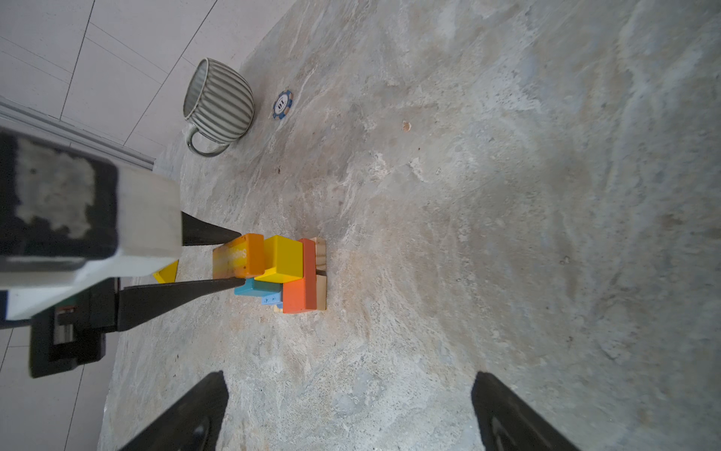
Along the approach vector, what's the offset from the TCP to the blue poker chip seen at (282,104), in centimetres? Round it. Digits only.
33
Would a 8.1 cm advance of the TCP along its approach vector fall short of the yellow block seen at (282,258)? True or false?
true
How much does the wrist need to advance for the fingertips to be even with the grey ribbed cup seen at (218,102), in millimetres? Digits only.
336
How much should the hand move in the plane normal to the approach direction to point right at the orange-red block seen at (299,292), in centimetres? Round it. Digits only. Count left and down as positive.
(4, 5)
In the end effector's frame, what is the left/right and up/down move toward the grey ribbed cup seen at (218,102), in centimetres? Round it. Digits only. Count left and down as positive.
(17, -9)
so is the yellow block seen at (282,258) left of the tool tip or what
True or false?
true
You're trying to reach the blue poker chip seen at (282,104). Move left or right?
left
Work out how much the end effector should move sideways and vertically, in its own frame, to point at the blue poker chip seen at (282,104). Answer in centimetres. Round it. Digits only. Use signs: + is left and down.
(9, -9)
